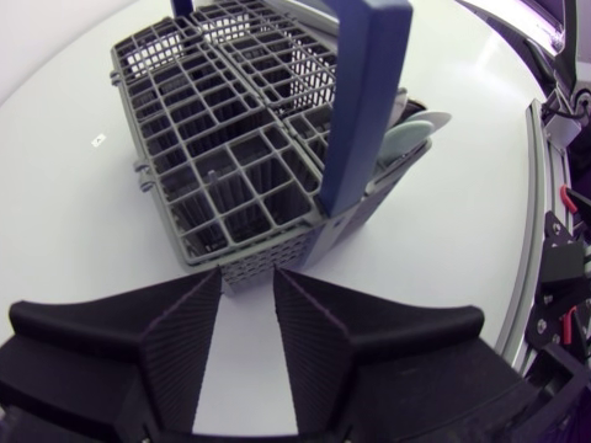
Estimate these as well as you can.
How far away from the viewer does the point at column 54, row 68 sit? approx. 330mm
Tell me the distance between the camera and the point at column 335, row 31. approx. 352mm
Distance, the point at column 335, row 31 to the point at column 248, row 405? approx. 475mm
